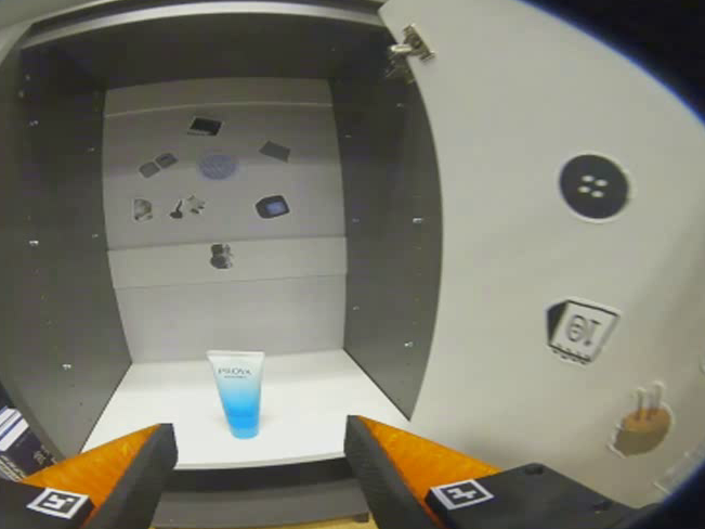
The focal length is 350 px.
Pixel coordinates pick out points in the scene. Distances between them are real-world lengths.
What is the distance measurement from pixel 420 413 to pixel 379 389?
0.421 ft

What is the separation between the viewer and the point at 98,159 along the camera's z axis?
1.373 ft

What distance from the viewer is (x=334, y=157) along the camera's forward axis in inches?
22.74

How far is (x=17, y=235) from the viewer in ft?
0.694

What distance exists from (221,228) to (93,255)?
205 millimetres

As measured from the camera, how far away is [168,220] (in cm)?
49.8

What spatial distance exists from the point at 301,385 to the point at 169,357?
0.788 feet

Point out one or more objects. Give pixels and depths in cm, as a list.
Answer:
- grey cabinet (49,260): 27.2 cm
- box (4,440): 26.0 cm
- small tube (238,394): 31.4 cm

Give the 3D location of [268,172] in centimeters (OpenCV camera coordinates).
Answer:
(-12.8, -17.2, 54.7)

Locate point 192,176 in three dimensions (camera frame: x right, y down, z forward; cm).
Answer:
(-24.1, -16.7, 50.3)

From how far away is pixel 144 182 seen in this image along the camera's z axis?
0.474 m

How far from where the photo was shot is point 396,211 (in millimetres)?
403

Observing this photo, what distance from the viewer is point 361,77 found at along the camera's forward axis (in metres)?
0.422

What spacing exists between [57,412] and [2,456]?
23.2 cm

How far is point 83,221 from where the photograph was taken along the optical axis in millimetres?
370

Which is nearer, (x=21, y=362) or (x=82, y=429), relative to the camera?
(x=21, y=362)

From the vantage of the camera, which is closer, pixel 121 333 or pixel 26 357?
pixel 26 357
